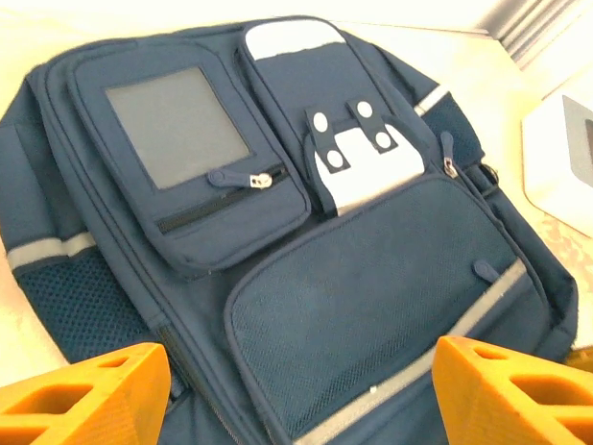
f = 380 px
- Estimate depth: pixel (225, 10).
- 43.8 cm
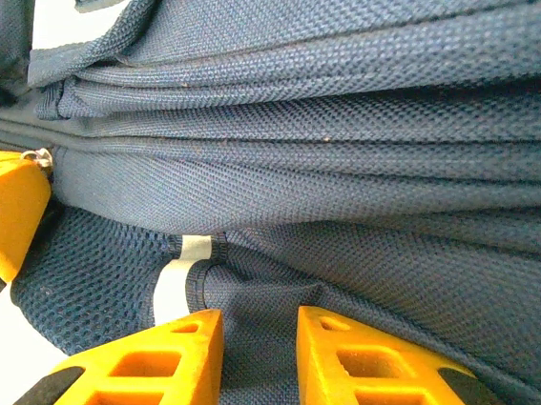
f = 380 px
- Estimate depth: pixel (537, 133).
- 5.1 cm
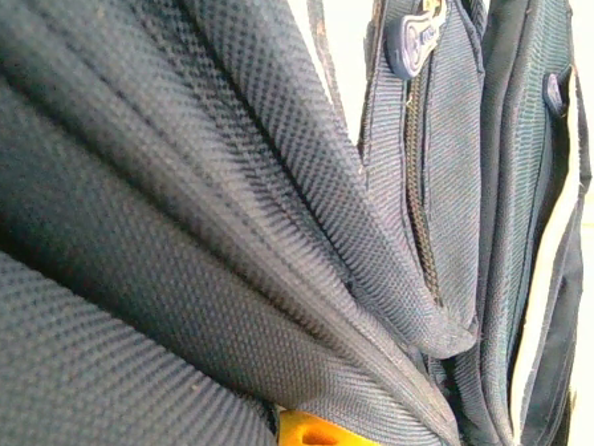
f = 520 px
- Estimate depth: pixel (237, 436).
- 6.2 cm
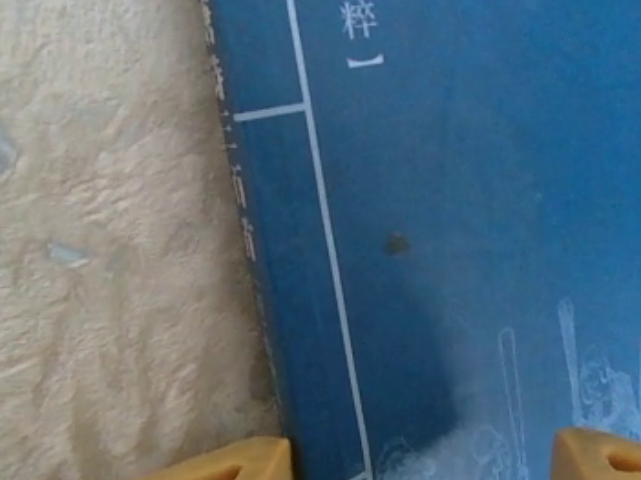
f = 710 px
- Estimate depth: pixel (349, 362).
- 9.4 cm
